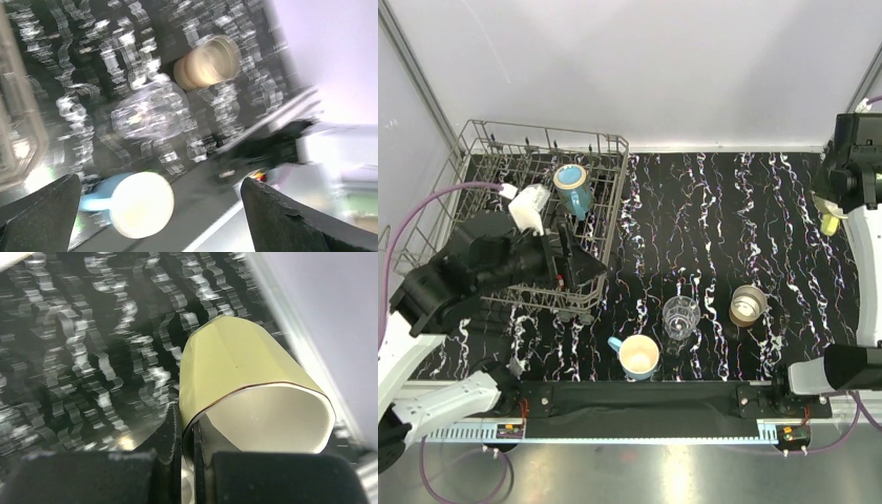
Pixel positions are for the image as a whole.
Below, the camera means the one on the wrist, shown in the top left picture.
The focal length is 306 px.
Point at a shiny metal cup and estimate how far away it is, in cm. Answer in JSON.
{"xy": [208, 63], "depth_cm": 51.9}
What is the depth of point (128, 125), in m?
0.50
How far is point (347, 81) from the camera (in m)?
0.74
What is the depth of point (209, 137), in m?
0.60
